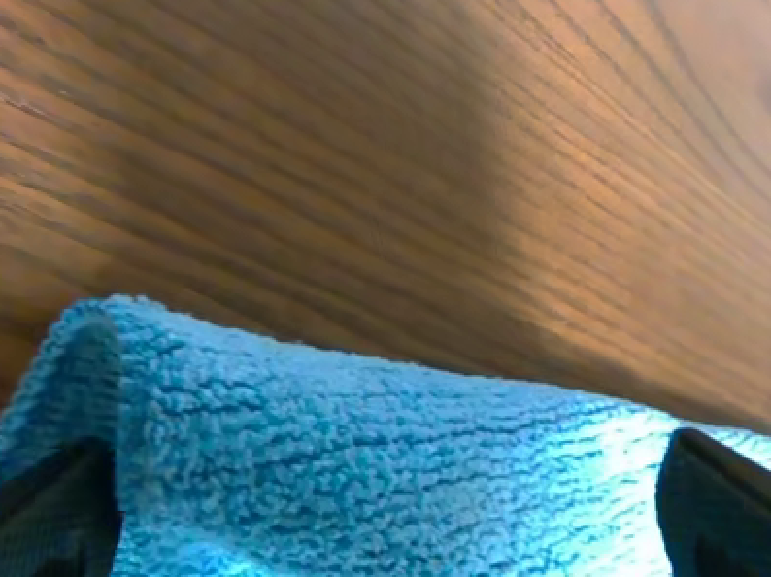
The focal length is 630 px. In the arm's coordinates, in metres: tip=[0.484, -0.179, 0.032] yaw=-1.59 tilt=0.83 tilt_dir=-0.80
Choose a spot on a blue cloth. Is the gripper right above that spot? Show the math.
Blue cloth: pixel (325, 469)
Spot straight below the gripper: (373, 464)
Error right in the image ≈ -0.010 m
Error up in the image ≈ 0.001 m
Image right, in the arm's axes = (cos(yaw), sin(yaw)) = (cos(-1.59), sin(-1.59)) = (-0.019, -1.000)
Image up, in the arm's axes = (-sin(yaw), cos(yaw)) = (1.000, -0.019)
Move = error right · image right + error up · image up = -0.010 · (-0.019, -1.000) + 0.001 · (1.000, -0.019) = (0.001, 0.010) m
Goal = tip + move = (0.484, -0.179) + (0.001, 0.010) = (0.485, -0.169) m
Distance to move = √(0.001² + 0.010²) = 0.010 m
Lined up (within 0.02 m)? 0.010 < 0.02, so yes
